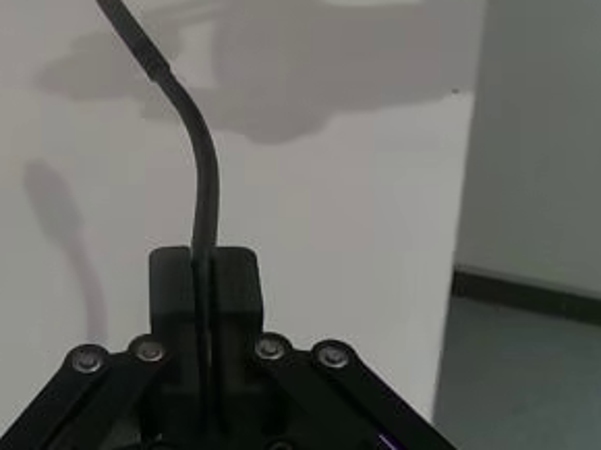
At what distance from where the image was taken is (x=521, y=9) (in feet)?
3.018

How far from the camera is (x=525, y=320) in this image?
4.137 ft

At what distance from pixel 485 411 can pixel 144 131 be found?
0.962m

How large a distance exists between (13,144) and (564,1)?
29.20 inches

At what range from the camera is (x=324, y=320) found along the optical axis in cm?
25.0

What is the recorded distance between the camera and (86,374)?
14.2cm

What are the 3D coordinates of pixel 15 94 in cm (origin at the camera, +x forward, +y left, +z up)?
(31.6, 11.5, 5.3)

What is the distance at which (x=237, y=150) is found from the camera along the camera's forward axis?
0.296 m

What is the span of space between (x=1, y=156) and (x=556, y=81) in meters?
0.800

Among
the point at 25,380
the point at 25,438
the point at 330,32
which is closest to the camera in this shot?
the point at 25,438

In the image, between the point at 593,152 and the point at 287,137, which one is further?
the point at 593,152

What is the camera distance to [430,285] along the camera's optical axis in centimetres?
25.8

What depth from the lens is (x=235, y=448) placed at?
0.116 m

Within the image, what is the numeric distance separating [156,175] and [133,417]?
0.159 metres

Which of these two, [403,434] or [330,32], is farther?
[330,32]

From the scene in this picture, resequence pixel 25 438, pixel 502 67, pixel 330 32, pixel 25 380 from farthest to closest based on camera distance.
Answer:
1. pixel 502 67
2. pixel 330 32
3. pixel 25 380
4. pixel 25 438

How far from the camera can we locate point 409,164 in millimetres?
291

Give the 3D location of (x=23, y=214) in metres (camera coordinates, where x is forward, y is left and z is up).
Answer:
(0.277, 0.097, 0.004)

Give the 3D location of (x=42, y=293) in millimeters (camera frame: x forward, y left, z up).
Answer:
(256, 84, -22)

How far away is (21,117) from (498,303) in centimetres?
106.0

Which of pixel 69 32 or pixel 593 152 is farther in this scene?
pixel 593 152

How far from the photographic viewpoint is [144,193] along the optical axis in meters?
0.283

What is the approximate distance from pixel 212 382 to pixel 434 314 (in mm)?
114
